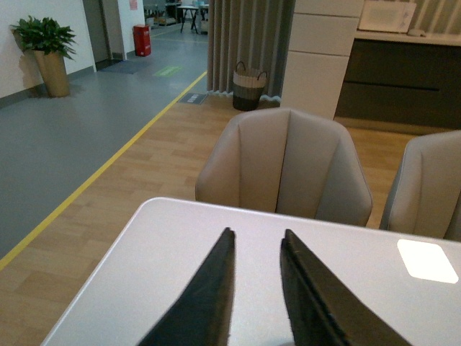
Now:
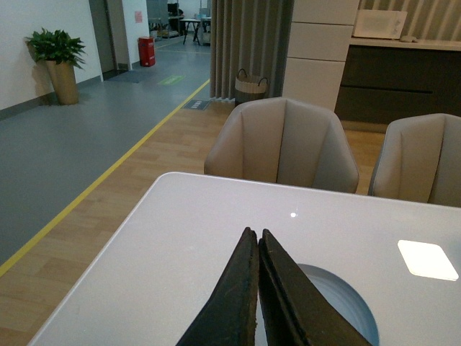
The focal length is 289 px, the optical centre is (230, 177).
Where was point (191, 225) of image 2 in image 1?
[177, 269]
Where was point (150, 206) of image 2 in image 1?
[130, 242]
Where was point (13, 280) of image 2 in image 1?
out of view
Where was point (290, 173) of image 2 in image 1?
[293, 193]
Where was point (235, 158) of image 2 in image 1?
[231, 177]
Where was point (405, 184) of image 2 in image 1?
[424, 210]
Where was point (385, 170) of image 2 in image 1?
[401, 196]
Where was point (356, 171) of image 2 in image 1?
[369, 198]
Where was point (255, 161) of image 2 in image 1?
[253, 179]
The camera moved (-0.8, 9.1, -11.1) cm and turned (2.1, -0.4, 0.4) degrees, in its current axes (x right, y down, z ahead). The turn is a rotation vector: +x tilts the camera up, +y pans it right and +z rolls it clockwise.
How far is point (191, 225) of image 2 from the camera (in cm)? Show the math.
Match in image 1: (177, 269)
Lens distortion: small
Without the rotation = (177, 269) rotated by (-2.1, 0.4, -0.4) degrees = (179, 281)
Parallax in y = 281 - 225 = 56 px
Pixels from centre = 281 - 177 = 104 px
Depth = (focal length · move down - pixels from centre · move ahead) / parallax = (289 · 9.1 - 104 · (-11.1)) / 56 = (2629.9 - (-1154.4)) / 56 = 3784.3 / 56 = 67.6 cm
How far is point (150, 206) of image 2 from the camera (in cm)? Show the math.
Match in image 1: (130, 242)
Lens distortion: small
Without the rotation = (130, 242) rotated by (-2.1, 0.4, -0.4) degrees = (132, 254)
Parallax in y = 254 - 206 = 48 px
Pixels from centre = 254 - 177 = 77 px
Depth = (focal length · move down - pixels from centre · move ahead) / parallax = (289 · 9.1 - 77 · (-11.1)) / 48 = (2629.9 - (-854.7)) / 48 = 3484.6 / 48 = 72.6 cm
